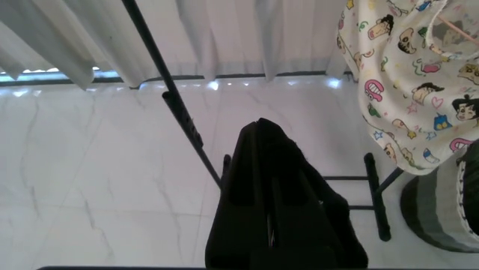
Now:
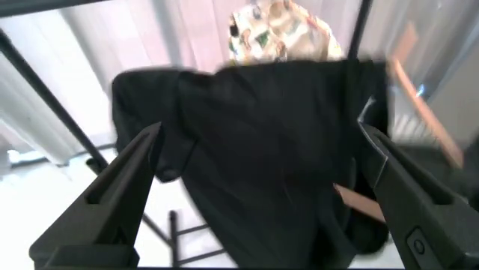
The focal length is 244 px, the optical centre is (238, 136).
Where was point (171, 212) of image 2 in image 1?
[227, 156]
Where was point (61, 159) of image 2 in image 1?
[134, 82]
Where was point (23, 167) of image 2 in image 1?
[102, 83]
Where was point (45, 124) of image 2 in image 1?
[123, 46]
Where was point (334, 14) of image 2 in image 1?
out of view
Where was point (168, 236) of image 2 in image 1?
[220, 178]
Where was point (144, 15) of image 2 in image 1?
out of view
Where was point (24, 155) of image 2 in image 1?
[104, 73]
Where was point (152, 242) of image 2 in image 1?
[205, 179]
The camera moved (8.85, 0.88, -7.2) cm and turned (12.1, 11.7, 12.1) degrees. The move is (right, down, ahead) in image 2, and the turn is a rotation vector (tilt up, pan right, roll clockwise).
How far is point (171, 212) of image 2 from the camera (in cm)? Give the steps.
Same point in image 1: (227, 156)
Lens distortion: small
With the camera's turn undone = (227, 156) rotated by (-12.1, -11.7, -12.1) degrees = (185, 218)
Parallax in x = 185 - 171 = 14 px
Pixels from centre = 185 - 238 = -53 px
Depth = (focal length * move right - pixels from centre * move ahead) / parallax = (244 * 8.85 - (-53) * (-7.2)) / 14 = (2159.4 - 381.6) / 14 = 1777.8 / 14 = 127.0 cm
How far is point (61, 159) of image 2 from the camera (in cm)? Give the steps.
Same point in image 1: (134, 82)
Lens distortion: small
With the camera's turn undone = (134, 82) rotated by (-12.1, -11.7, -12.1) degrees = (66, 162)
Parallax in x = 66 - 61 = 5 px, too small to triangulate
Depth ≈ 155.7 cm
